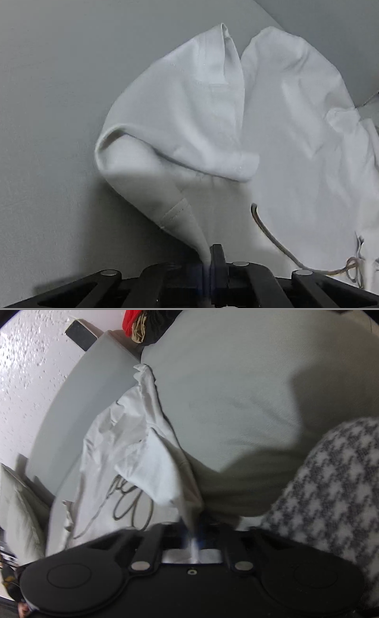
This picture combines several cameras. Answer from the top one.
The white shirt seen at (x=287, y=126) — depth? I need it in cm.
31.4
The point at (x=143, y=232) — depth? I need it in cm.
15.5
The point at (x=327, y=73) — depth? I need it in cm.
41.0
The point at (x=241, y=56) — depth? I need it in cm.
31.6
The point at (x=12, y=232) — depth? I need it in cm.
11.4
